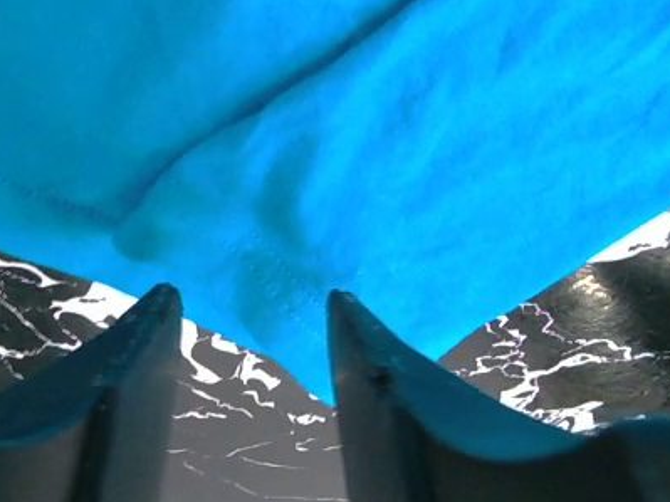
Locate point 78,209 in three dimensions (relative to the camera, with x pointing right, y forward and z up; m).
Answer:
(-0.060, 0.146, 0.010)

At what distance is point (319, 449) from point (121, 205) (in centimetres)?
13.8

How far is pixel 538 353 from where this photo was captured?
22.6cm

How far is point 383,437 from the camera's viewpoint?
0.09 metres

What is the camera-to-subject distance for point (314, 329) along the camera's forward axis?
174mm

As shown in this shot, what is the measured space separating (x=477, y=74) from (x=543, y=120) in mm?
22

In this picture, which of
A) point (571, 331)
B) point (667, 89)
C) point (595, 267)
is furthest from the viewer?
point (571, 331)

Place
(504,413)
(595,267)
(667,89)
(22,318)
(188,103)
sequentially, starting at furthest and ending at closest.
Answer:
(595,267), (22,318), (667,89), (188,103), (504,413)

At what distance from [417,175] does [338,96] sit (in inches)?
1.26

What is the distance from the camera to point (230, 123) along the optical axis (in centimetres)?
13.9

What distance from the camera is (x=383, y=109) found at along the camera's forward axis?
143 millimetres

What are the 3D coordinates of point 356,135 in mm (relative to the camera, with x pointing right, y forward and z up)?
(5, 146, 26)

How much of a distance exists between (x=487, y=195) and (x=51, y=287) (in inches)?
4.57

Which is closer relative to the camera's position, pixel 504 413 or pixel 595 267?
pixel 504 413

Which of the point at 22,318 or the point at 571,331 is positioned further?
the point at 571,331

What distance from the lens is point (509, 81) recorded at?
144mm

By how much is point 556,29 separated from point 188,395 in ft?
0.50

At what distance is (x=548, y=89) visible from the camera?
14.8 centimetres

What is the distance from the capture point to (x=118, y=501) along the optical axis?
0.275 feet

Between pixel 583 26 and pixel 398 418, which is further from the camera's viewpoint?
pixel 583 26

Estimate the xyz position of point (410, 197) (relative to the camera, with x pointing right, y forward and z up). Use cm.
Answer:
(1.8, 16.2, 1.3)

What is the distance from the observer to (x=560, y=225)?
0.18 meters

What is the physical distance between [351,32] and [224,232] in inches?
2.17
